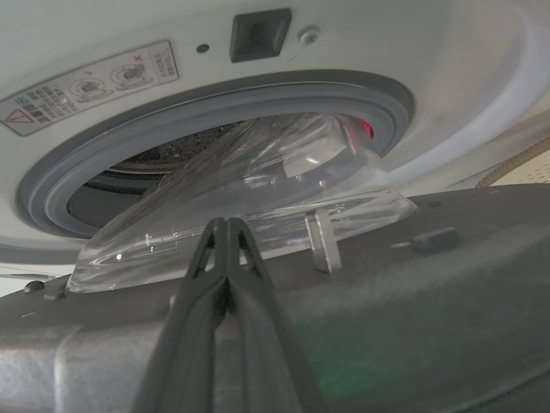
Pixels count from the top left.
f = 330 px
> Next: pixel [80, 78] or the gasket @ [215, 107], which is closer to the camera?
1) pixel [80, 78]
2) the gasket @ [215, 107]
1
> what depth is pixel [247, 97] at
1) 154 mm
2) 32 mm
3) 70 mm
1
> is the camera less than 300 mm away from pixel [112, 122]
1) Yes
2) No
1
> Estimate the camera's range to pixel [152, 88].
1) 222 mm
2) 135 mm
2
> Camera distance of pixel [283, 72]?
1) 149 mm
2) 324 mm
1
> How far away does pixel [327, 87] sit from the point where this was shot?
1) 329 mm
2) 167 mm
2
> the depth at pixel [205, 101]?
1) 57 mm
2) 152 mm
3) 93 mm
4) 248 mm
2
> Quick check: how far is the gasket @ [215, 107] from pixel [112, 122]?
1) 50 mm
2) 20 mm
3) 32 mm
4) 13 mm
1
